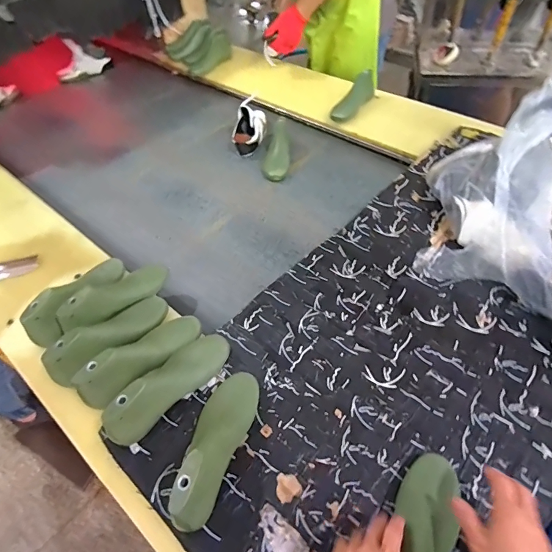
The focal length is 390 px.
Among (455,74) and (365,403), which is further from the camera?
(455,74)

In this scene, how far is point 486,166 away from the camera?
796 mm

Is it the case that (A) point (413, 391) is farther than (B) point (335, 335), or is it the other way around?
(B) point (335, 335)

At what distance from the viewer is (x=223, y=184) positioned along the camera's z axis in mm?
1096

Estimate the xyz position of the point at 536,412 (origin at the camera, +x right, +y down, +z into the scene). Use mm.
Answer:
(402, 211, 598)

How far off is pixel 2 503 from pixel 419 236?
4.794ft

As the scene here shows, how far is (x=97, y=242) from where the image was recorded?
102.0 cm

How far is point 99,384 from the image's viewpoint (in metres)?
0.610

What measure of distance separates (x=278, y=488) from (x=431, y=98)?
65.61 inches

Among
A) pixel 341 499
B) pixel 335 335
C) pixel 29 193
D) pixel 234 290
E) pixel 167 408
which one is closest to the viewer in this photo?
pixel 341 499

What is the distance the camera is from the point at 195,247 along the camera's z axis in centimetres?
96.1

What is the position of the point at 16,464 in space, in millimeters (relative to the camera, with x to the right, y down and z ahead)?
(-876, 637, 1305)

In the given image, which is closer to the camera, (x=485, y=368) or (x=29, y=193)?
(x=485, y=368)

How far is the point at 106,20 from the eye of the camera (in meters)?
1.321

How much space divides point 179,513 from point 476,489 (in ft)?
1.310

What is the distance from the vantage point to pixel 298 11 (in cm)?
124.2

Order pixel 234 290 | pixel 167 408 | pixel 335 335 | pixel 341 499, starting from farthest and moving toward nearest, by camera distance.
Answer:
pixel 234 290 → pixel 335 335 → pixel 167 408 → pixel 341 499

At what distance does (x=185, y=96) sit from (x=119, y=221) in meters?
0.665

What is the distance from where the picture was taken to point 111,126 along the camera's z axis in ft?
4.354

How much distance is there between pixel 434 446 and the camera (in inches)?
22.78

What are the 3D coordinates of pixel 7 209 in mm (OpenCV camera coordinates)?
(-704, -175, 1013)

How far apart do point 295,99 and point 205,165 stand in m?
0.399

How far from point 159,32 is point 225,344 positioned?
4.545ft
